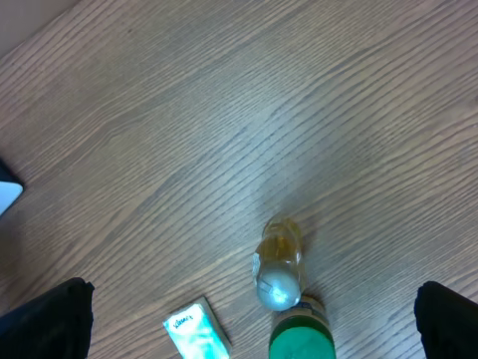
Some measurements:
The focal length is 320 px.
The approach-axis offset between the TCP and the bottle at pixel (279, 265) is 114 mm.
With respect to the fingers, the bottle at pixel (279, 265) is located on the right.
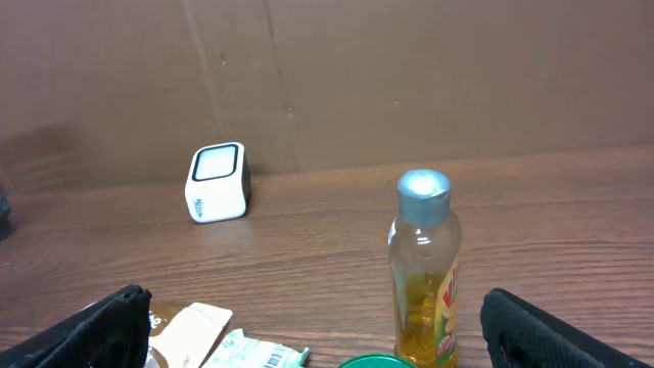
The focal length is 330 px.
The approach-axis offset between the TCP and the brown packet at pixel (187, 323) is 155 mm.
With respect to the fingers, the brown packet at pixel (187, 323) is located on the left.
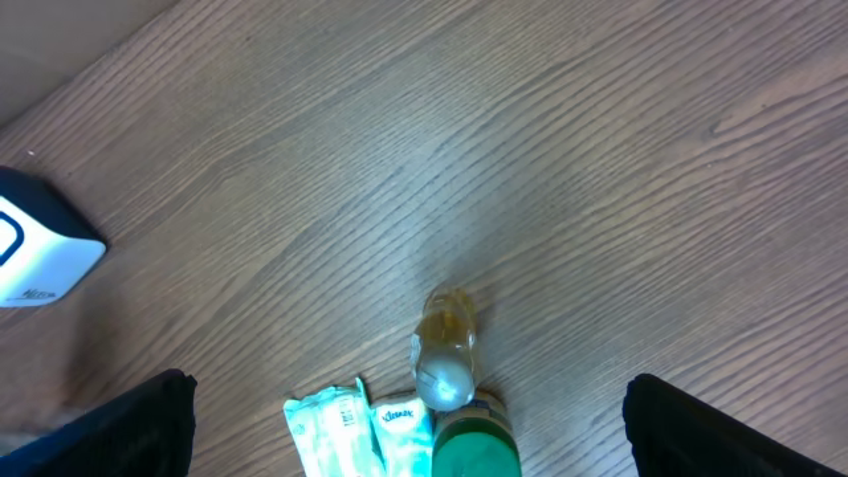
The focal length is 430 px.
The approach-axis offset between the TCP and the white scanner at pixel (51, 245) is 258 mm.
With respect to the fingers, the white scanner at pixel (51, 245) is located on the left.
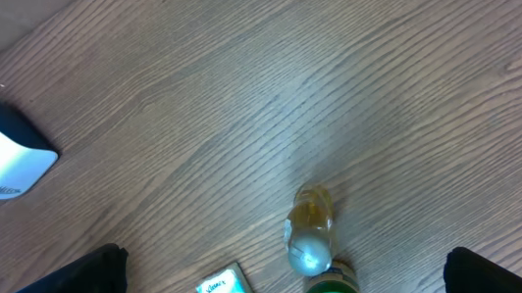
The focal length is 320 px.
The approach-axis offset between the TCP and the white scanner at pixel (20, 157) is 258 mm.
With respect to the fingers, the bottle at pixel (308, 236) is located on the right.
